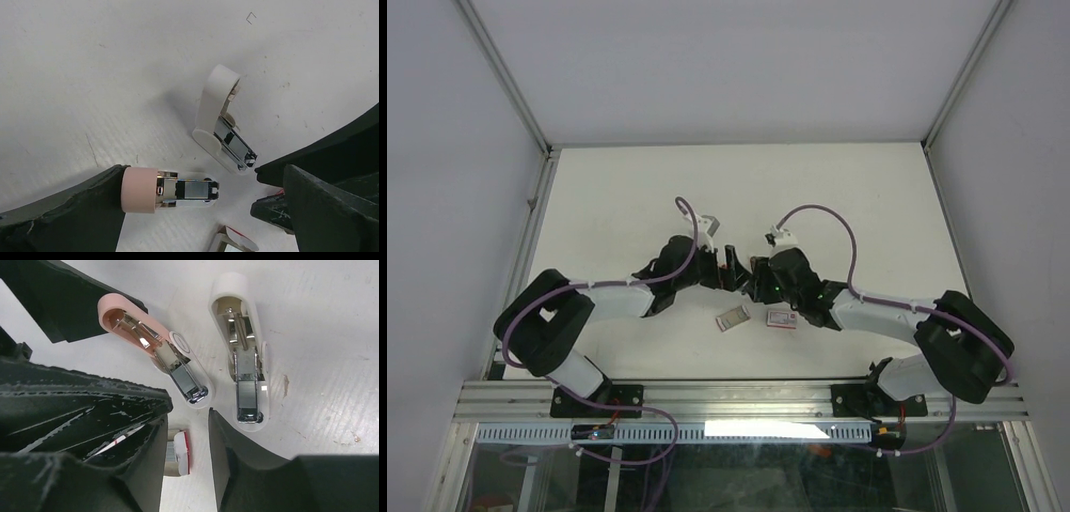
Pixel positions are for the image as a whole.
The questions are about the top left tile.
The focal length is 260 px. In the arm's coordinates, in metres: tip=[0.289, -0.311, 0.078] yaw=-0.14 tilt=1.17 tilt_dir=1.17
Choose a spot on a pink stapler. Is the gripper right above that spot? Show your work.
Pink stapler: pixel (169, 191)
Where the gripper would land: (178, 174)
Error right in the image: about -0.008 m
Error up in the image: about -0.011 m
Image right, in the arm's axes = (cos(yaw), sin(yaw)) = (cos(-0.14), sin(-0.14)) = (0.990, -0.140)
Image up, in the arm's axes = (-sin(yaw), cos(yaw)) = (0.140, 0.990)
Move = error right * image right + error up * image up = -0.008 * (0.990, -0.140) + (-0.011) * (0.140, 0.990) = (-0.009, -0.010) m
Goal = tip + move = (0.289, -0.311) + (-0.009, -0.010) = (0.280, -0.321) m
Length of the move = sqrt((-0.009)^2 + (-0.010)^2) = 0.013 m
Lined up (within 0.02 m)? 0.013 < 0.02, so yes
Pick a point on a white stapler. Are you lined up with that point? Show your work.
White stapler: pixel (222, 128)
Where the gripper would land: (178, 174)
Error right in the image: about 0.036 m
Error up in the image: about 0.038 m
Image right, in the arm's axes = (cos(yaw), sin(yaw)) = (cos(-0.14), sin(-0.14)) = (0.990, -0.140)
Image up, in the arm's axes = (-sin(yaw), cos(yaw)) = (0.140, 0.990)
Move = error right * image right + error up * image up = 0.036 * (0.990, -0.140) + 0.038 * (0.140, 0.990) = (0.041, 0.033) m
Goal = tip + move = (0.289, -0.311) + (0.041, 0.033) = (0.330, -0.278) m
Length of the move = sqrt(0.041^2 + 0.033^2) = 0.053 m
Lined up (within 0.02 m)? 0.053 >= 0.02, so no
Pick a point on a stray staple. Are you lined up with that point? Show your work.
Stray staple: pixel (250, 19)
Where the gripper would land: (178, 174)
Error right in the image: about 0.081 m
Error up in the image: about 0.164 m
Image right, in the arm's axes = (cos(yaw), sin(yaw)) = (cos(-0.14), sin(-0.14)) = (0.990, -0.140)
Image up, in the arm's axes = (-sin(yaw), cos(yaw)) = (0.140, 0.990)
Move = error right * image right + error up * image up = 0.081 * (0.990, -0.140) + 0.164 * (0.140, 0.990) = (0.103, 0.151) m
Goal = tip + move = (0.289, -0.311) + (0.103, 0.151) = (0.392, -0.160) m
Length of the move = sqrt(0.103^2 + 0.151^2) = 0.183 m
Lined up (within 0.02 m)? 0.183 >= 0.02, so no
